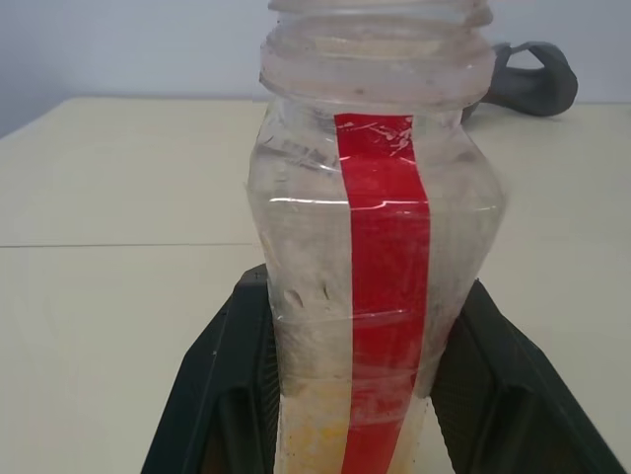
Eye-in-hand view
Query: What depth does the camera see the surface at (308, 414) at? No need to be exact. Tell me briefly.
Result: It's 0.07 metres away.
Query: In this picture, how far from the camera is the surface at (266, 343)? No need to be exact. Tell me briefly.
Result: 0.06 metres.
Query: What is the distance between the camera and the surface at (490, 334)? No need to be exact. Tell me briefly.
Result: I'd say 0.06 metres.
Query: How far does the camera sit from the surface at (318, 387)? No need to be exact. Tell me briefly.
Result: 0.07 metres or so.
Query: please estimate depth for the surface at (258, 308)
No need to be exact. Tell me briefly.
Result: It's roughly 0.07 metres from the lens.
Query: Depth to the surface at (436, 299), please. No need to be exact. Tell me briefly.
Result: That's 0.06 metres.
